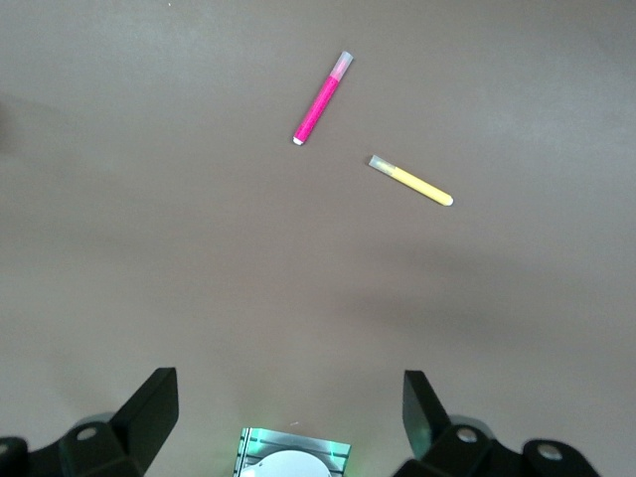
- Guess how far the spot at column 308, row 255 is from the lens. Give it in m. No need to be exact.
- Approx. 0.58m.
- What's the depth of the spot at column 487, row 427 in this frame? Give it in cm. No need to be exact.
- Approx. 67cm.
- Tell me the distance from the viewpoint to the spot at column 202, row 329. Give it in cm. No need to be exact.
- Approx. 61cm.
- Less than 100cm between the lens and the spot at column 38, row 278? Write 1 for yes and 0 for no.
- 1
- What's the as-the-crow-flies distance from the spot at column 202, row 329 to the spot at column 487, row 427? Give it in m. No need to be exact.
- Approx. 0.52m.
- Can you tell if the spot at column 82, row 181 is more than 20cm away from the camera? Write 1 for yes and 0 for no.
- 1
